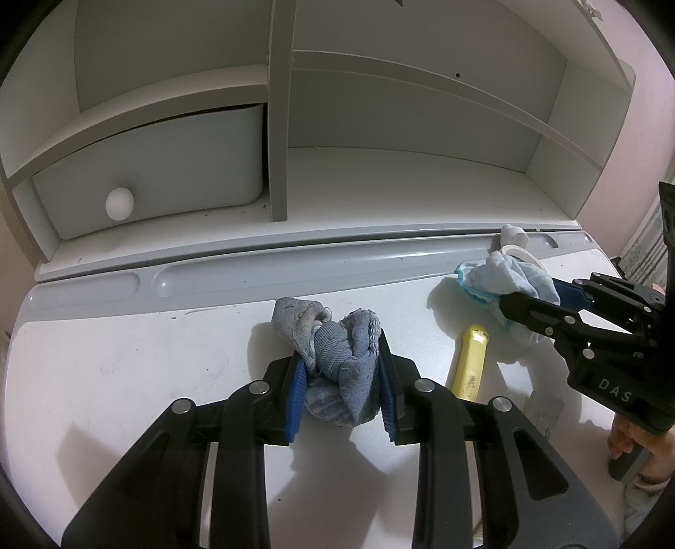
> How much distance lies between pixel [517, 433] and the grey-blue sock at [338, 359], point to point?
Best guess: 6.6 centimetres.
> The tabletop at [126, 359] is how far from the camera?
Roughly 10.7 centimetres.
> What's the depth of the grey-blue sock at [338, 359] in this frame?
Estimated at 8.9 centimetres.
> Is pixel [517, 433] more in the foreground than pixel [146, 209]? (yes/no)
Yes
> how far past pixel [281, 393] is pixel [301, 260], depth-wise
Looks like 9.7 centimetres.
> Report the depth value at pixel [241, 270].
About 16.1 centimetres from the camera.
